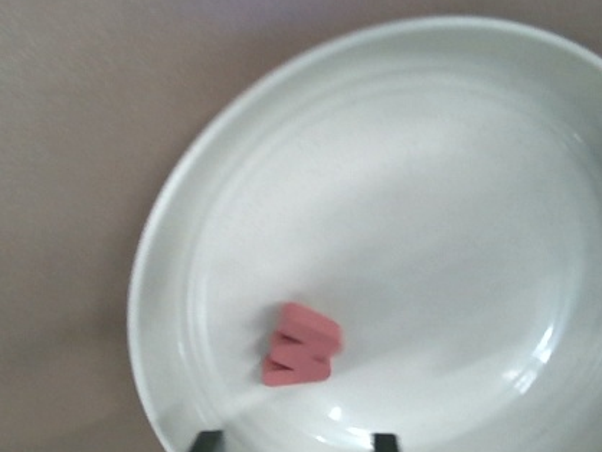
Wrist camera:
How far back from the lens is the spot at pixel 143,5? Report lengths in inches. 6.8
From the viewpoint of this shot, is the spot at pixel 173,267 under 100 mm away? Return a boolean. false
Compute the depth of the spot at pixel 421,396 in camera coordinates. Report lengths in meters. 0.215
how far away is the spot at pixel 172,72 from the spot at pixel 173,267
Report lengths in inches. 2.4
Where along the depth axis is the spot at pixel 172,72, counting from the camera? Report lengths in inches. 7.0
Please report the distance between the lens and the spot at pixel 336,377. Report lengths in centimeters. 20.8
